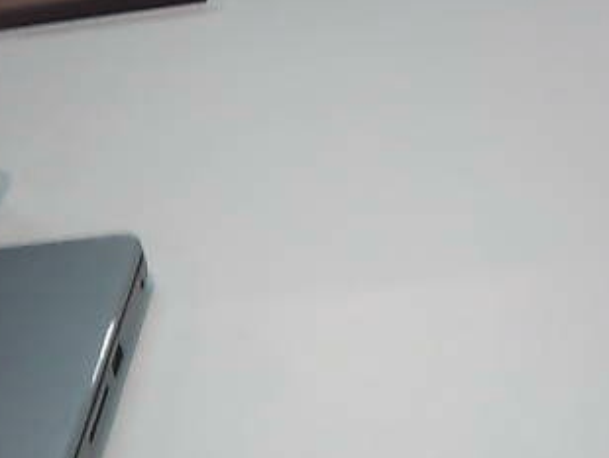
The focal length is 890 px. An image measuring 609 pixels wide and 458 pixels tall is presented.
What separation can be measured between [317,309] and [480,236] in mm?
74

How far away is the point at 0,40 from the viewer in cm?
65.4

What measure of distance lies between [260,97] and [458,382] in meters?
0.26

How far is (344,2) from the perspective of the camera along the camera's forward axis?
1.964 feet

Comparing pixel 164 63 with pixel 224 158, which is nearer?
pixel 224 158

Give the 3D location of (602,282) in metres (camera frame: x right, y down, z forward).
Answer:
(0.109, 0.019, 0.323)

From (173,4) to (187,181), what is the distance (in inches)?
9.96

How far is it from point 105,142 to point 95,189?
1.98 inches

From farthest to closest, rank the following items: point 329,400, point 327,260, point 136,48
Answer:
1. point 136,48
2. point 327,260
3. point 329,400

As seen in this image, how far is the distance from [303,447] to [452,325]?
74 mm

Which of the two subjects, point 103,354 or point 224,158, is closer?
point 103,354

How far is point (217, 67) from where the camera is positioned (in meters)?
0.55

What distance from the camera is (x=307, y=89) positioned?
0.50 meters

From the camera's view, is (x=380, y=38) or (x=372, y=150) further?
(x=380, y=38)

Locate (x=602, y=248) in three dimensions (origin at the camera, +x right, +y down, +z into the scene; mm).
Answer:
(114, 7, 340)

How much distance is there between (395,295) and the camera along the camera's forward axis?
33.7 cm

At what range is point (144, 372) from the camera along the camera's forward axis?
0.33m

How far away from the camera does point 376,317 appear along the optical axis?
328mm

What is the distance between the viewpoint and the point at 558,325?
0.31 meters

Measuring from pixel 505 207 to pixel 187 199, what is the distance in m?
0.15

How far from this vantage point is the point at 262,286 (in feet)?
1.17

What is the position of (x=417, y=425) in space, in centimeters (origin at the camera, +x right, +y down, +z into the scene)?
(3.6, 6.3, 28.0)

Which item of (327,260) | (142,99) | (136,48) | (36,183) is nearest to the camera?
(327,260)
